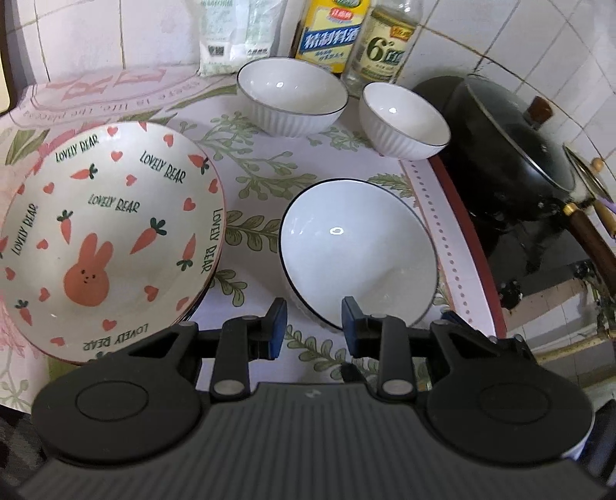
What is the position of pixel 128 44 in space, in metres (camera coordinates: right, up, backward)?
(-0.271, 0.287, -0.285)

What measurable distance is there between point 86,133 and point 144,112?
4.27 inches

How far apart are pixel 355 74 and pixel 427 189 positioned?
0.207 meters

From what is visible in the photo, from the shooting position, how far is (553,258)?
1.630 feet

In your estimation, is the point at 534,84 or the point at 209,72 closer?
the point at 209,72

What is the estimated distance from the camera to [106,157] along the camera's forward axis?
0.679 ft

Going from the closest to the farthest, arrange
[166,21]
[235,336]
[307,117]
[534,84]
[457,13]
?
[235,336]
[307,117]
[166,21]
[457,13]
[534,84]

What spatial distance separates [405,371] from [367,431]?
2.4cm

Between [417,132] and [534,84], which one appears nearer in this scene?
[417,132]

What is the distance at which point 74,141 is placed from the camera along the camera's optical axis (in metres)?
0.185

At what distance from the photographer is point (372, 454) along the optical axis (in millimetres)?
40

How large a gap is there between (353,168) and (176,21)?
0.328 m

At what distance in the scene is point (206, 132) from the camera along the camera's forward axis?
28.8 centimetres

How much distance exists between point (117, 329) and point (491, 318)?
35.5cm

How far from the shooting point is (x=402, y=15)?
11.26 inches

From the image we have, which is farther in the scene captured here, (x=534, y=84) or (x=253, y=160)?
(x=534, y=84)

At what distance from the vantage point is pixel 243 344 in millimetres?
82

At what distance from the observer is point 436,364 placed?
0.078 metres

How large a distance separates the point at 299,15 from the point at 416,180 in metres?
0.280

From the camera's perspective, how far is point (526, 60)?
38.8 cm

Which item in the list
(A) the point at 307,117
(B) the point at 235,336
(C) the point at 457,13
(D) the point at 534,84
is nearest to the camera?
(B) the point at 235,336

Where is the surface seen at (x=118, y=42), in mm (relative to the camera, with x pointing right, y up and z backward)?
(-285, 290, -275)

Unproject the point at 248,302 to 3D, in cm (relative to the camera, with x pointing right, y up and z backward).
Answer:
(-4.9, -5.0, -21.7)
